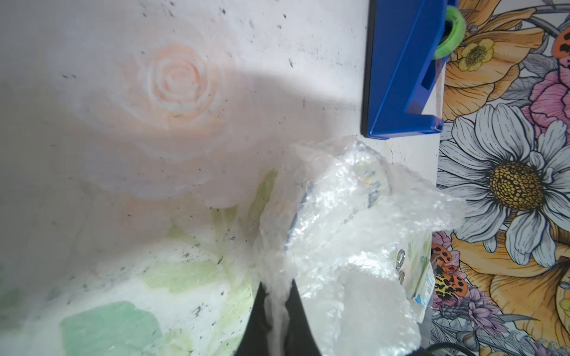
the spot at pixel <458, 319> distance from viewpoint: 0.57 m.
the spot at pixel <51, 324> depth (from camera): 0.08 m.
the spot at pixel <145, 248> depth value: 0.10 m.
